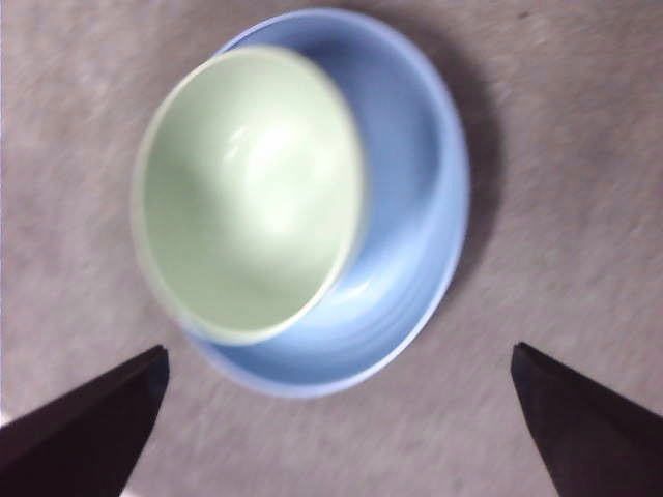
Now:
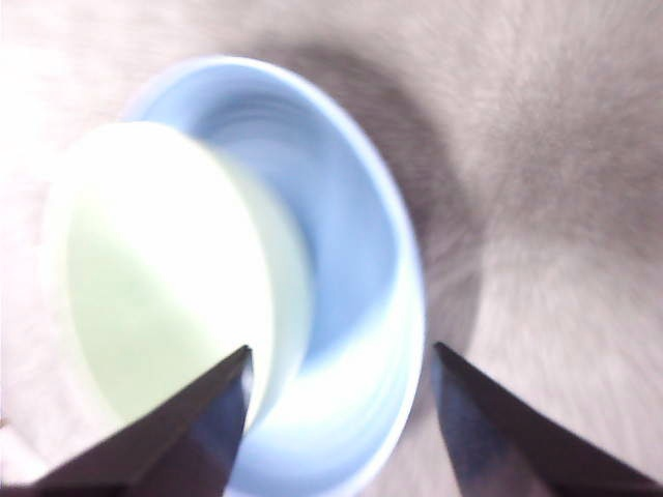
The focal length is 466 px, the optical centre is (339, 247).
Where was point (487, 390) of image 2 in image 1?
on the gripper
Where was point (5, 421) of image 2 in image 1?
out of view
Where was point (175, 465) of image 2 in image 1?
on the gripper
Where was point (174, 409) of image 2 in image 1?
on the gripper
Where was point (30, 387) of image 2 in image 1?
out of view
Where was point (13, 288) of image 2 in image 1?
out of view
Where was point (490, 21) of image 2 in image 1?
out of view
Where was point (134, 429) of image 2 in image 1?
on the gripper
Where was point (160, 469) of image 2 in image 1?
on the gripper
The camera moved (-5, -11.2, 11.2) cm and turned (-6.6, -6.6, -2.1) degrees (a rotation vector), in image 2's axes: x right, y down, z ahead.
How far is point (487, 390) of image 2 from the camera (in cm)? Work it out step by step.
Match in image 1: it moves with the camera, so can't triangulate
Depth ≈ 9.4 cm
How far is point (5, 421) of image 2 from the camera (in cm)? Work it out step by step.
Match in image 1: out of view, so can't triangulate
Depth ≈ 43.5 cm
